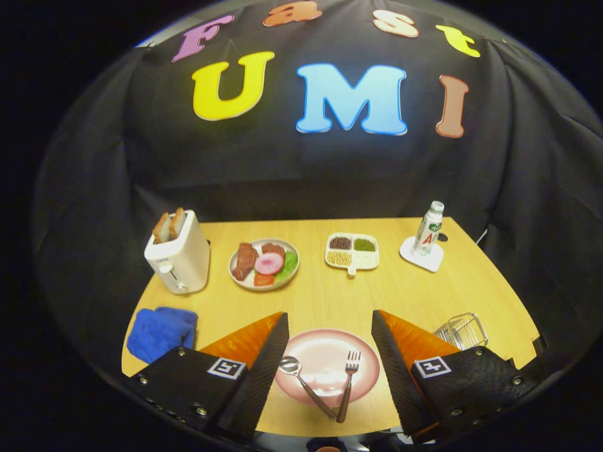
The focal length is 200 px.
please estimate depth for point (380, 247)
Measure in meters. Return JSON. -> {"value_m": 0.607}
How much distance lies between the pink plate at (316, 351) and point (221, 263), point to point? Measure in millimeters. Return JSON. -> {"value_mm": 386}
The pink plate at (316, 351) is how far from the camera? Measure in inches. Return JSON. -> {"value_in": 12.3}
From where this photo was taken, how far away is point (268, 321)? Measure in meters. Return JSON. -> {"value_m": 0.128}
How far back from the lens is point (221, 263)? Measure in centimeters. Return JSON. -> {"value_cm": 55.9}
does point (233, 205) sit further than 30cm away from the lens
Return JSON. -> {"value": true}
